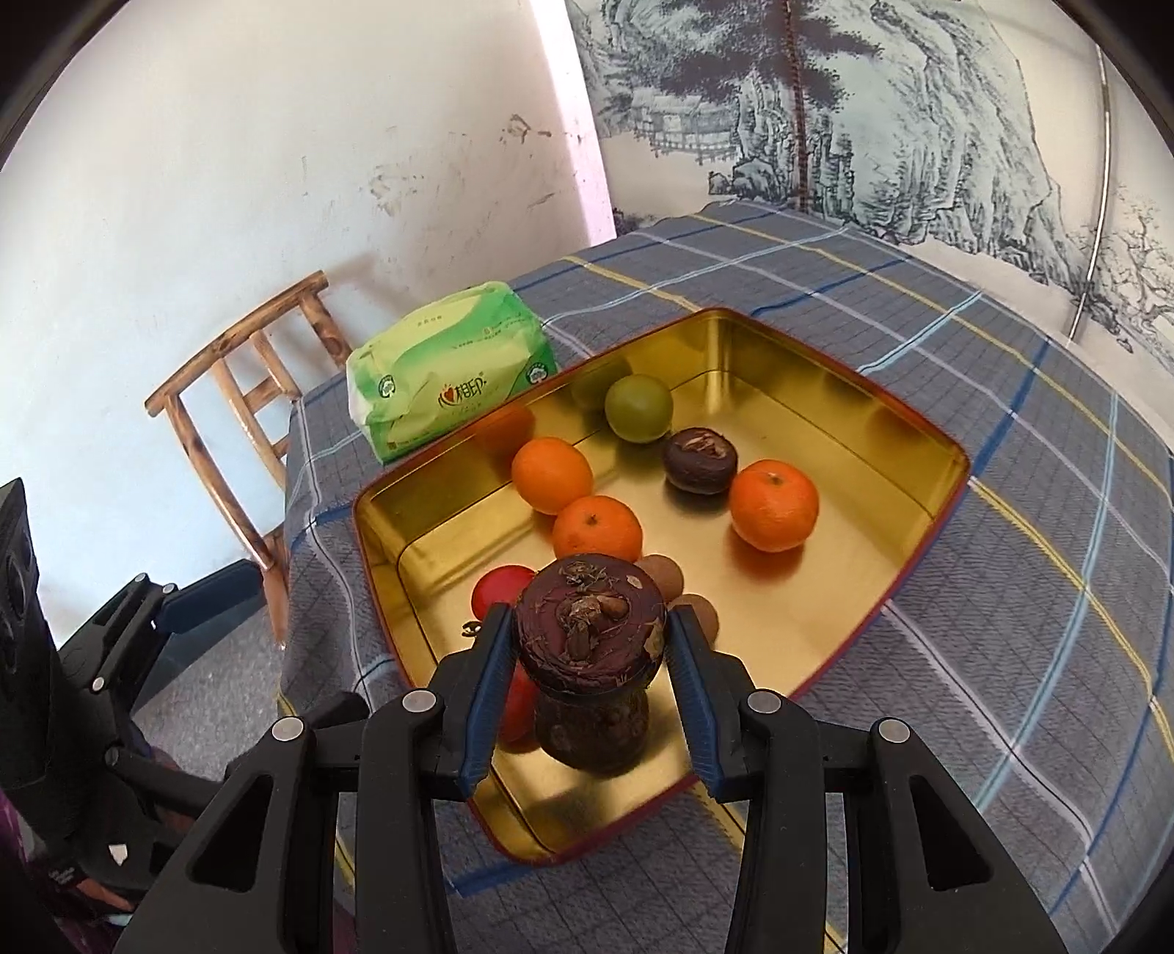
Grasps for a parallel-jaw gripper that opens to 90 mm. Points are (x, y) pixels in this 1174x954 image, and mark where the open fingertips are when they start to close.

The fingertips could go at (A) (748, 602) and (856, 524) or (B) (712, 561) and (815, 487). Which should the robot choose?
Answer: B

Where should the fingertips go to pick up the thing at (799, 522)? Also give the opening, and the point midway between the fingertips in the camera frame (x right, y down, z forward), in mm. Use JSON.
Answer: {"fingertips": [[704, 507], [833, 541]], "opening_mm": 63, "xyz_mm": [82, 12, 195]}

